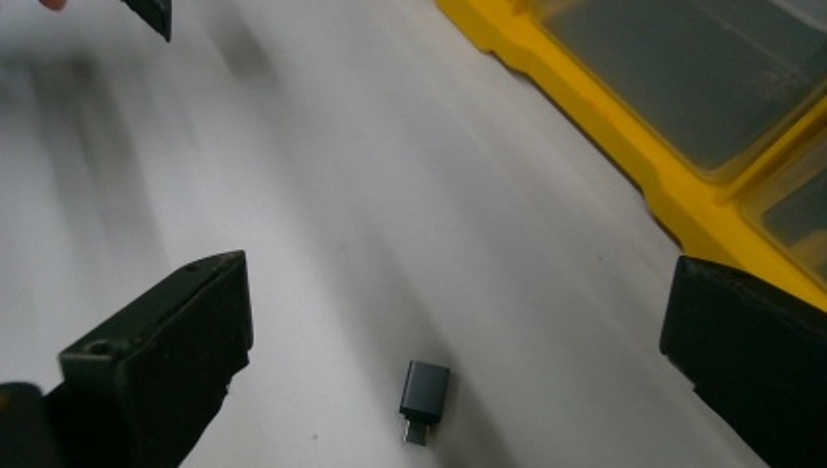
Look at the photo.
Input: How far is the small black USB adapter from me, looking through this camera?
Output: roughly 15 cm
